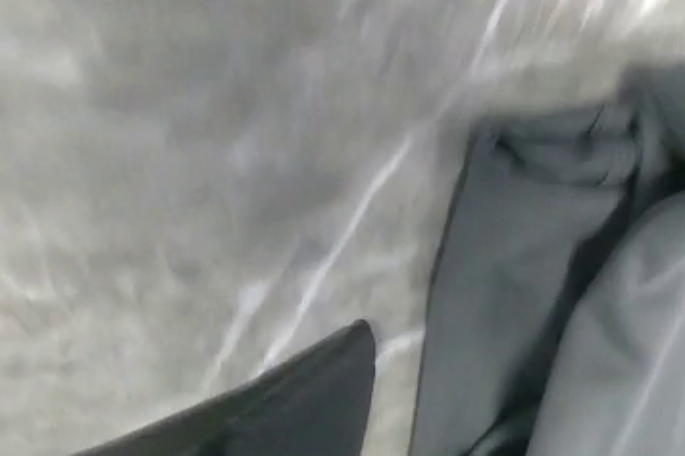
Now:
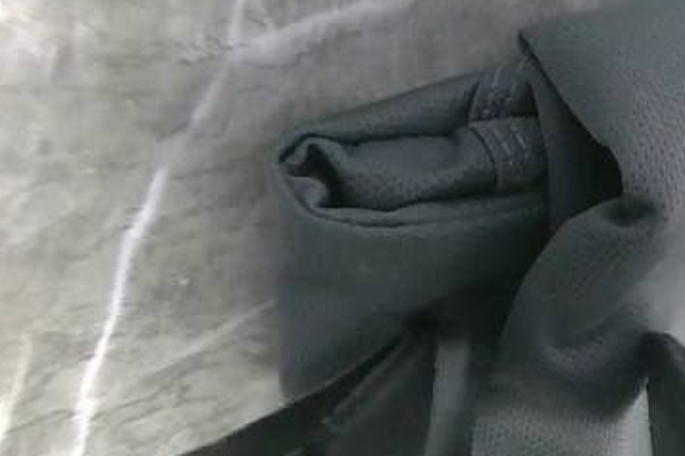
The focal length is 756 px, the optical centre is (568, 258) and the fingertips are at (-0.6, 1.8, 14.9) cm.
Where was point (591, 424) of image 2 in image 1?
[636, 354]
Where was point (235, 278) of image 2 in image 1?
[424, 219]
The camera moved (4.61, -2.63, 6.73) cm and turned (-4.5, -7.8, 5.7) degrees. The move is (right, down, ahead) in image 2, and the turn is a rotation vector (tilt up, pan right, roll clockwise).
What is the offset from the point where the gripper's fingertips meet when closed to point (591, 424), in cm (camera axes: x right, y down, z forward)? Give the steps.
In image 1: (636, 354)
Lens distortion: small
Corrected for the turn = (636, 354) rotated by (4.5, 7.8, -5.7) degrees = (747, 283)
Disparity in x = 747 − 591 = 156 px
Pixels from centre = 747 − 568 = 179 px
Depth = (focal length × move right − pixels from centre × move ahead) / disparity = (756 × 4.61 − 179 × 6.73) / 156 = (3485.16 − 1204.67) / 156 = 2280.49 / 156 = 14.6 cm
Right of the camera = (x − centre x) × depth / focal length = (591 − 568) × 14.6 / 756 = 0.4 cm
Down from the camera = (y − centre y) × depth / focal length = (424 − 258) × 14.6 / 756 = 3.2 cm
Offset = (right, down, depth) − fingertips = (0.4, 3.2, 14.6) − (-0.6, 1.8, 14.9) = (1.0, 1.4, -0.3) cm
Between the fingers? yes
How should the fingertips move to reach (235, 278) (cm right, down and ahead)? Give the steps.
In image 1: (424, 219)
Lens distortion: small
Corrected for the turn = (424, 219) rotated by (4.5, 7.8, -5.7) degrees = (522, 170)
Disparity in x = 522 − 235 = 287 px
Pixels from centre = 522 − 568 = -46 px
Depth = (focal length × move right − pixels from centre × move ahead) / disparity = (756 × 4.61 − (-46) × 6.73) / 287 = (3485.16 − (-309.58)) / 287 = 3794.74 / 287 = 13.2 cm
Right of the camera = (x − centre x) × depth / focal length = (235 − 568) × 13.2 / 756 = -5.8 cm
Down from the camera = (y − centre y) × depth / focal length = (278 − 258) × 13.2 / 756 = 0.3 cm
Offset = (right, down, depth) − fingertips = (-5.8, 0.3, 13.2) − (-0.6, 1.8, 14.9) = (-5.2, -1.5, -1.7) cm
Between the fingers? no
